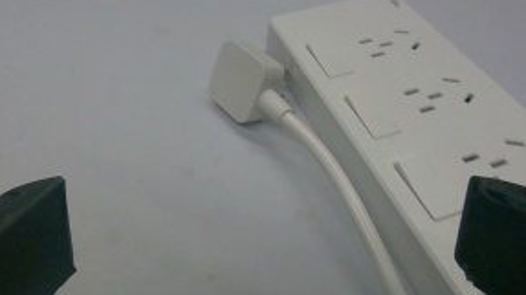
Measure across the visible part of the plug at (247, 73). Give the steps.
Actual size ≈ 3.6 cm
Endpoints: (225, 109), (261, 52)
Size in pixels = sqrt((261 - 225)^2 + (109 - 52)^2) = 67 px
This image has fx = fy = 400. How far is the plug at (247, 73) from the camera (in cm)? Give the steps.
Distance = focal length * actual size / size in pixels = 400 * 3.6 / 67 = 21.5 cm
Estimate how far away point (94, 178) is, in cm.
20.2
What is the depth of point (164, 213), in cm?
18.8
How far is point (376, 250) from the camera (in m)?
0.153
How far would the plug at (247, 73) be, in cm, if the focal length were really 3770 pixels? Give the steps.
Distance = focal length * actual size / size in pixels = 3770 * 3.6 / 67 = 202.6 cm
